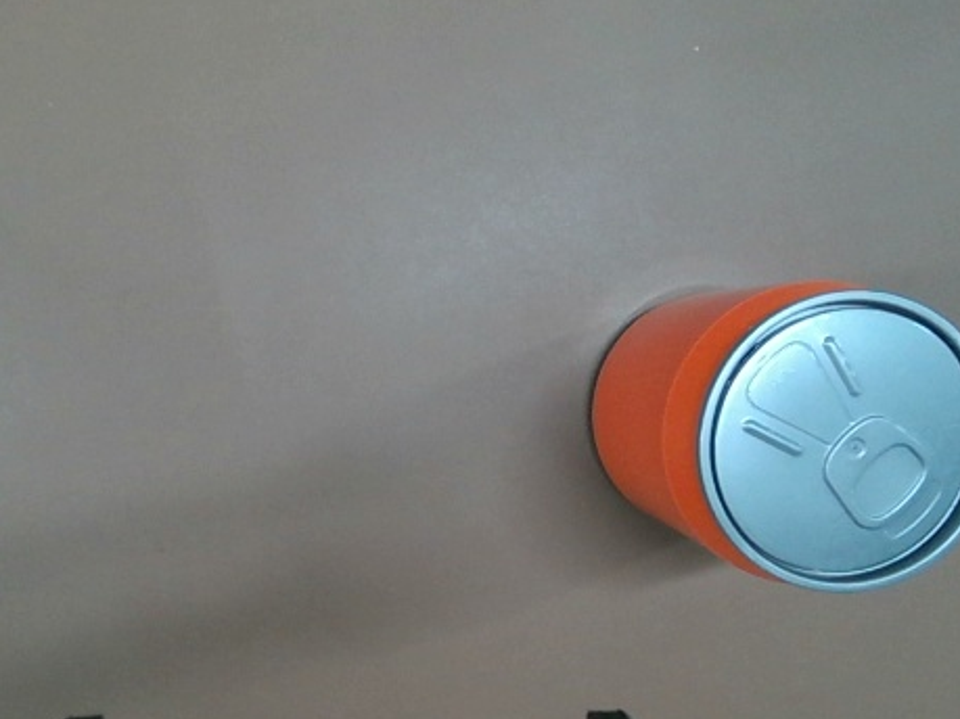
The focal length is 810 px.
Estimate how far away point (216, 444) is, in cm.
63.1
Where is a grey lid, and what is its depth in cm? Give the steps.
Position in the image: (850, 435)
Edge pixels: (850, 291), (850, 588)
Apparent size = 588 - 291 = 297 px
Actual size ≈ 16.4 cm
Depth = focal length * actual size / apparent size = 810 * 16.4 / 297 = 44.7 cm
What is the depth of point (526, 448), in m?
0.637
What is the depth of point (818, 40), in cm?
60.0
